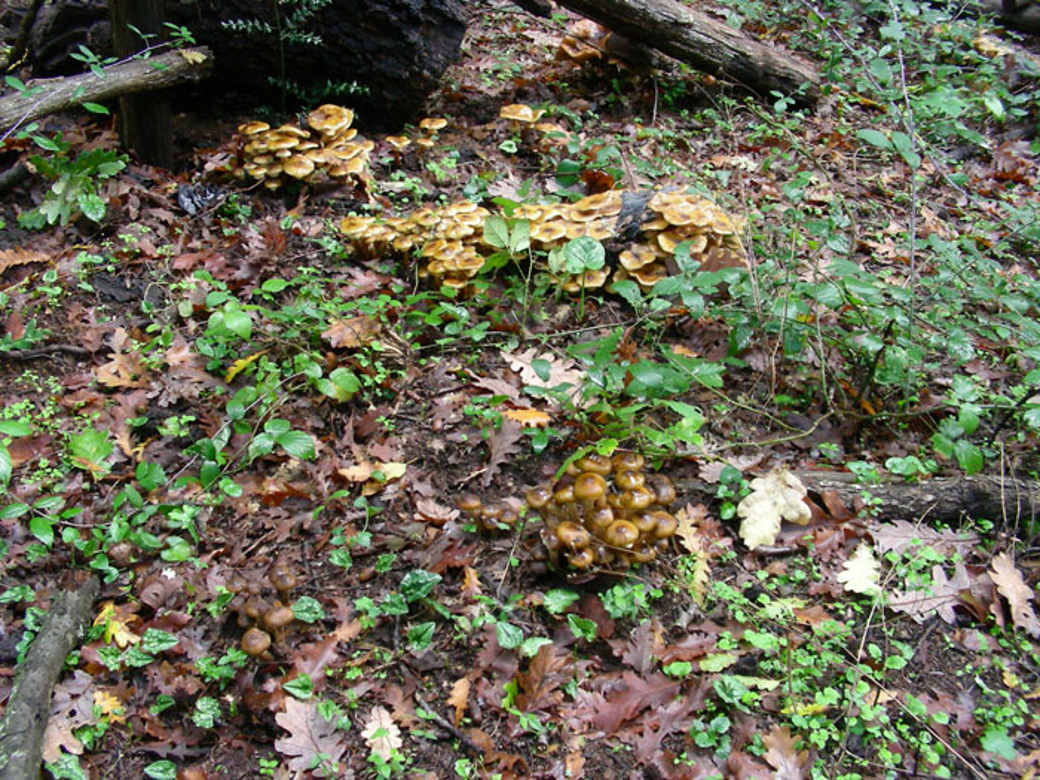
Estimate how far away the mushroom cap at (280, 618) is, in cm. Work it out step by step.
Edges: (262, 618), (294, 618)
Real size: about 3.6 cm
Size in pixels = 294 - 262 = 32 px
Focal length: about 1140 px
Depth = focal length * real size / size in pixels = 1140 * 3.6 / 32 = 128.2 cm
